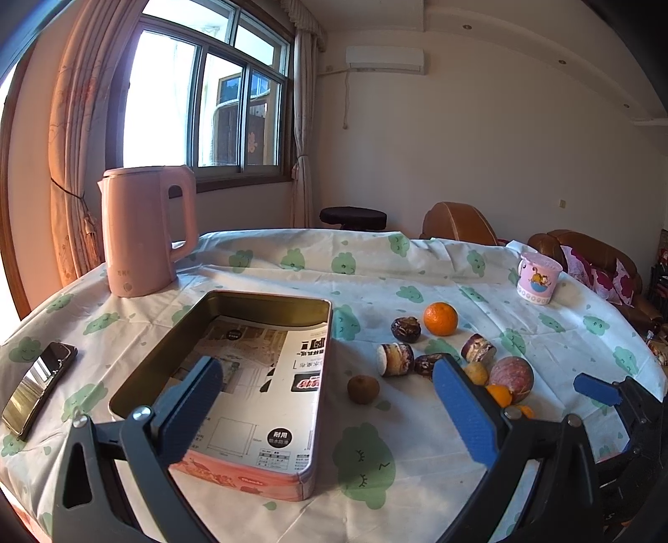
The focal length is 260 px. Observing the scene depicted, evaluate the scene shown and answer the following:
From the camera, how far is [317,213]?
2594 mm

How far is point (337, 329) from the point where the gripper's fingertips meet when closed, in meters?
0.18

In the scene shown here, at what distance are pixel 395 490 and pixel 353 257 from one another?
0.39 m

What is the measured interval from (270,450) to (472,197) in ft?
8.77

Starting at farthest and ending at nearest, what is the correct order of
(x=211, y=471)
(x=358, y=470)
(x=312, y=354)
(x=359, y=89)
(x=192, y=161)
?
(x=359, y=89) > (x=192, y=161) > (x=312, y=354) > (x=358, y=470) > (x=211, y=471)

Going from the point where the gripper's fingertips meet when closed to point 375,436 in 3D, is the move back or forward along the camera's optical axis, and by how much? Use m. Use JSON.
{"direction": "forward", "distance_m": 0.042}

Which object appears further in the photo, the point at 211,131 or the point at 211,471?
the point at 211,131

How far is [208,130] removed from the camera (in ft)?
4.29

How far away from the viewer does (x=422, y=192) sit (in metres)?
2.29

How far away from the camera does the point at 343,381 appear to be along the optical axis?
0.23 meters

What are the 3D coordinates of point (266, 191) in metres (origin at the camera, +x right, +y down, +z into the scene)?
(-0.496, -0.773, 1.952)

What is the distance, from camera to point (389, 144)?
2193 millimetres

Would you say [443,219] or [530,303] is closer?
[530,303]

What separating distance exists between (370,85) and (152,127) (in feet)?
6.92

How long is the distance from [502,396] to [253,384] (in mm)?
222

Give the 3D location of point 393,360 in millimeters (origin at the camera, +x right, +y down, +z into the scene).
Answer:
(62, 69, 224)

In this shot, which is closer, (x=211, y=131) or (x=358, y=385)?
(x=358, y=385)

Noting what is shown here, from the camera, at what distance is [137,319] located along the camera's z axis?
285mm

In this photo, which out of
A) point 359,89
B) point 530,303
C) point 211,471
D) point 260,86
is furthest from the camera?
point 359,89

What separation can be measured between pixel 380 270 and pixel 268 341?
263 millimetres

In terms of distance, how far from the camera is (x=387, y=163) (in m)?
2.28

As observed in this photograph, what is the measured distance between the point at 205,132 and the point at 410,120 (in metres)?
1.87

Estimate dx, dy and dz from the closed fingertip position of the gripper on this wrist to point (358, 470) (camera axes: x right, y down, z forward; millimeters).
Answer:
(22, 94, 13)

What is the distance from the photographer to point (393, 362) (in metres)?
0.22

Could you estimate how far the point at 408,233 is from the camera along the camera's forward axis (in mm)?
2486

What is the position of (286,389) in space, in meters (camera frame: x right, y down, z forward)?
(-0.036, 0.093, 0.214)

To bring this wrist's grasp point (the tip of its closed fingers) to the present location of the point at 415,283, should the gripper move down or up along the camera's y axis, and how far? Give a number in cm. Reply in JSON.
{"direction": "up", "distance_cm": 3.9}
